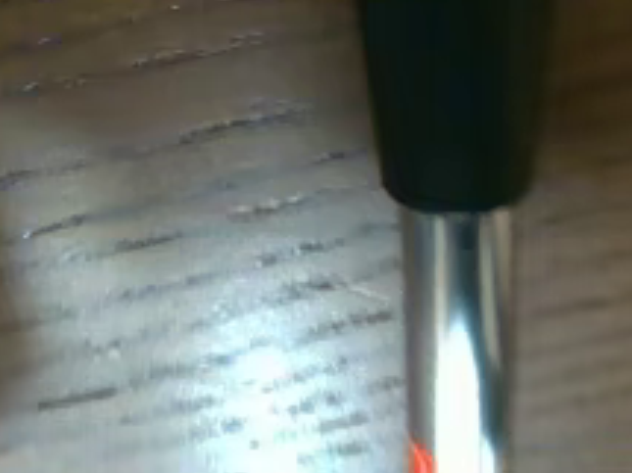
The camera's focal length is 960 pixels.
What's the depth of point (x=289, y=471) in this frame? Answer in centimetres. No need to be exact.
10 centimetres
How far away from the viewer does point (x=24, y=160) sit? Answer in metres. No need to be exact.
0.08 metres
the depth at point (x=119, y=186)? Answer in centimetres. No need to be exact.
8 centimetres
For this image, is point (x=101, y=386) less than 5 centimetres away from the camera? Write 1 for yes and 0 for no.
0
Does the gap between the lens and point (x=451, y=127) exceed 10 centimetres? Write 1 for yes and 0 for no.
0
